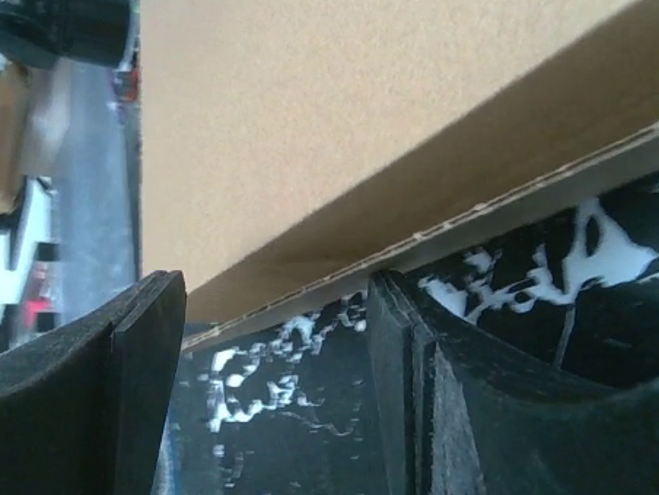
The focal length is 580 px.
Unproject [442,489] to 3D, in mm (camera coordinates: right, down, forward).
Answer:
(17, 35, 87)

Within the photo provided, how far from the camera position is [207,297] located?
18.5 centimetres

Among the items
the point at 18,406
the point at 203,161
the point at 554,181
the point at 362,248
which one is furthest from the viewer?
the point at 203,161

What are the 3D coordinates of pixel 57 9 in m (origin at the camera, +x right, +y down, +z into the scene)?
(-0.207, -0.181, 0.416)

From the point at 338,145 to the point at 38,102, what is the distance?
2.732 feet

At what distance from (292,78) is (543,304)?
0.283 ft

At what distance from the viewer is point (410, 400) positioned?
0.11 metres

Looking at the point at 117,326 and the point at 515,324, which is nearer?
the point at 117,326

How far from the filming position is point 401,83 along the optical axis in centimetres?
10.5

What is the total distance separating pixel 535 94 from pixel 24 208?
137.1 centimetres

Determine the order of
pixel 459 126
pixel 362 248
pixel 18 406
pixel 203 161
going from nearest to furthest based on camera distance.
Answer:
pixel 18 406
pixel 459 126
pixel 362 248
pixel 203 161

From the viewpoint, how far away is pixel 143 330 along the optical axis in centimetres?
11.4

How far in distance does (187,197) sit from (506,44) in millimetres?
128

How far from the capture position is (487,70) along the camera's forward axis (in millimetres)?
88

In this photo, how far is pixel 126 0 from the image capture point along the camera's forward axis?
1.496 ft

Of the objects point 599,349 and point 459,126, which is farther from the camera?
point 599,349

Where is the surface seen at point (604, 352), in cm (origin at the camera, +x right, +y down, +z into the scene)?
(6.4, 2.4, 13.8)

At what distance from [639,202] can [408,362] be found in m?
0.07

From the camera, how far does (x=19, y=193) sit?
89.6cm

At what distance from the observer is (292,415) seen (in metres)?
0.25

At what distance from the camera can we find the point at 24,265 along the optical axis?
1.27 m

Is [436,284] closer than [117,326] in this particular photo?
No

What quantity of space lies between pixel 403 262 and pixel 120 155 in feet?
1.43
